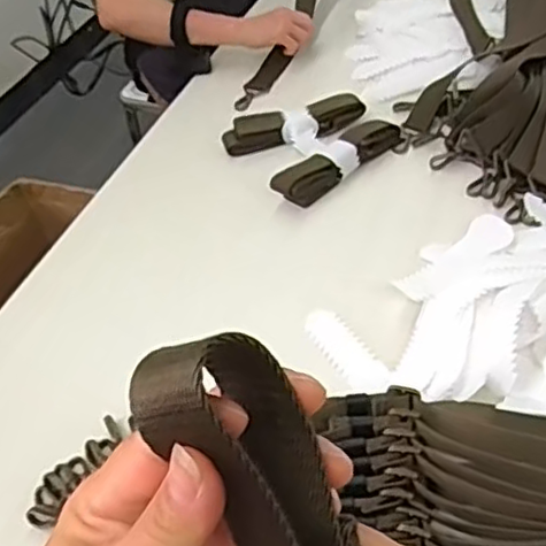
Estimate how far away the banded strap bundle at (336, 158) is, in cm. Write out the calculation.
Edge pixels: (282, 197), (396, 125)
Real size ~ 17.2 cm
Size in pixels = sqrt((396 - 282)**2 + (197 - 125)**2) = 135 px
Focal length ~ 740 px
Distance from the camera = focal length * real size / size in pixels = 740 * 17.2 / 135 = 94.3 cm
